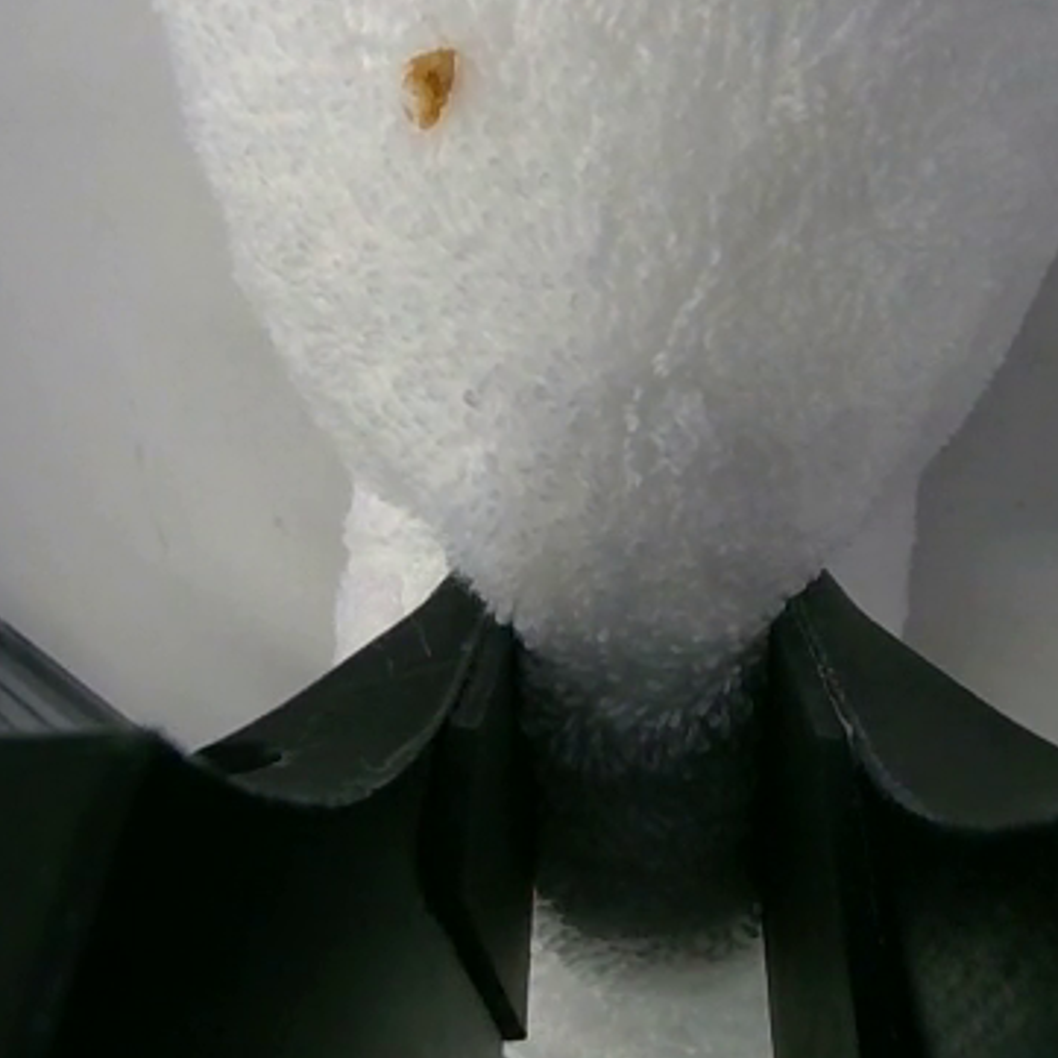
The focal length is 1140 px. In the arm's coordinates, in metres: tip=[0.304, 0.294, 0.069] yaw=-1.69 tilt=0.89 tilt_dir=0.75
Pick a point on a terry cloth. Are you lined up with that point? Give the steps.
Terry cloth: at (666, 124)
Spot straight below the gripper: (884, 414)
Offset right in the picture ≈ 0.037 m (measured parallel to the ground, though from here the point appears left of the landing spot)
Offset up in the picture ≈ 0.058 m
Picture right, in the arm's axes = (cos(yaw), sin(yaw)) = (cos(-1.69), sin(-1.69)) = (-0.119, -0.993)
Picture up, in the arm's axes = (-sin(yaw), cos(yaw)) = (0.993, -0.119)
Move = offset right × picture right + offset up × picture up = 0.037 × (-0.119, -0.993) + 0.058 × (0.993, -0.119) = (0.053, -0.044) m
Target = tip + move = (0.304, 0.294) + (0.053, -0.044) = (0.357, 0.250) m
Length of the move = √(0.053² + (-0.044)²) = 0.069 m
Lined up (within 0.02 m)? 0.069 ≥ 0.02, so no
